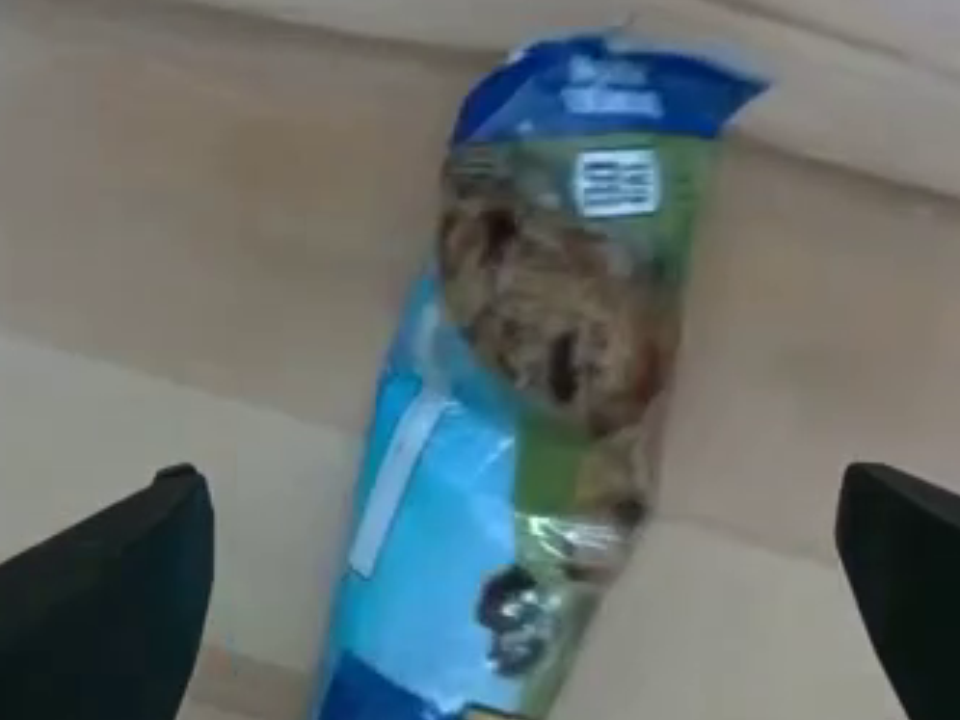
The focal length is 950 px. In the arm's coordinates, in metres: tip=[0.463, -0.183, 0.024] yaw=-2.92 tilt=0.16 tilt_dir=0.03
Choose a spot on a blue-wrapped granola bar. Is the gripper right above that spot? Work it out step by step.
Blue-wrapped granola bar: pixel (527, 466)
Spot straight below the gripper: (558, 480)
Offset right in the picture ≈ -0.004 m
Offset up in the picture ≈ 0.002 m
Picture right, in the arm's axes = (cos(yaw), sin(yaw)) = (cos(-2.92), sin(-2.92)) = (-0.976, -0.220)
Picture up, in the arm's axes = (-sin(yaw), cos(yaw)) = (0.220, -0.976)
Move = offset right × picture right + offset up × picture up = -0.004 × (-0.976, -0.220) + 0.002 × (0.220, -0.976) = (0.004, -0.001) m
New position = tip + move = (0.463, -0.183) + (0.004, -0.001) = (0.467, -0.184) m
Length of the move = √(0.004² + (-0.001)²) = 0.004 m
Lined up (within 0.02 m)? 0.004 < 0.02, so yes
